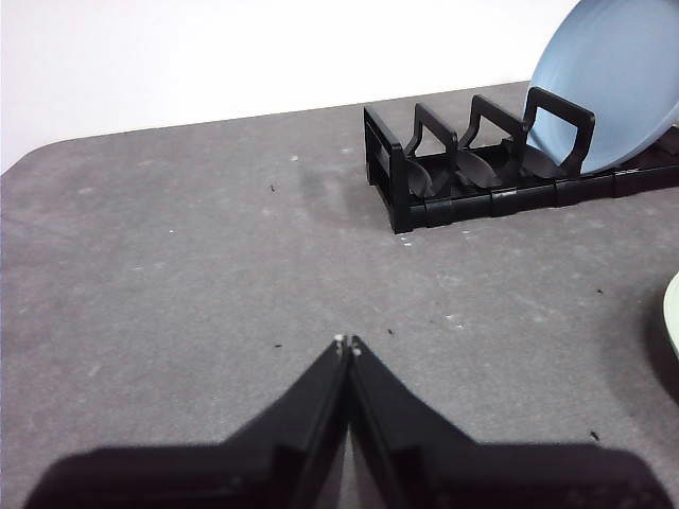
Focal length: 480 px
Input: What is the distance between the camera and the spot at (69,209) (m)?
Output: Looks like 0.514m.
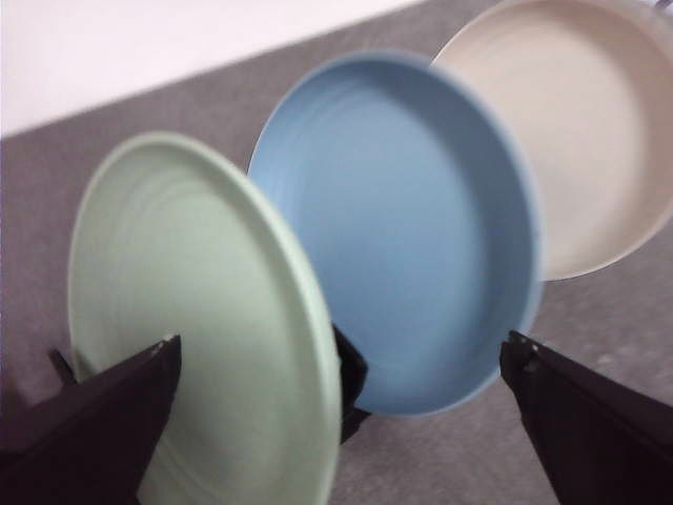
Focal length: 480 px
Input: What is the distance between the camera and the spot at (141,77) (m)?
Output: Looks like 0.517m.
